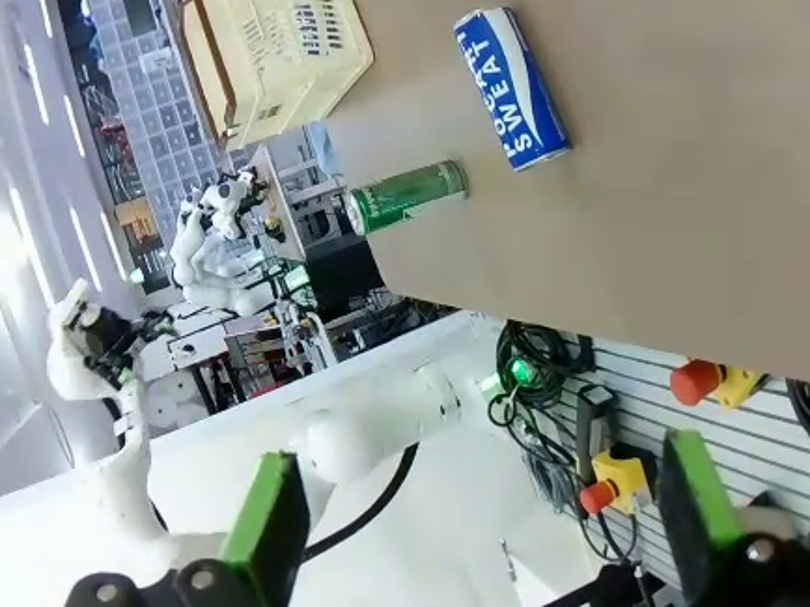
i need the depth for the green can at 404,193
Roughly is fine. From the lens, the green can at 404,193 is about 72 cm away.
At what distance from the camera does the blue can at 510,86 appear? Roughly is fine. From the lens, the blue can at 510,86 is about 51 cm away.
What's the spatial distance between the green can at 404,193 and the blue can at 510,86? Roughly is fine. The distance from the green can at 404,193 to the blue can at 510,86 is 24 cm.
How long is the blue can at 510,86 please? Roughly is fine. From one end to the other, the blue can at 510,86 is roughly 13 cm.
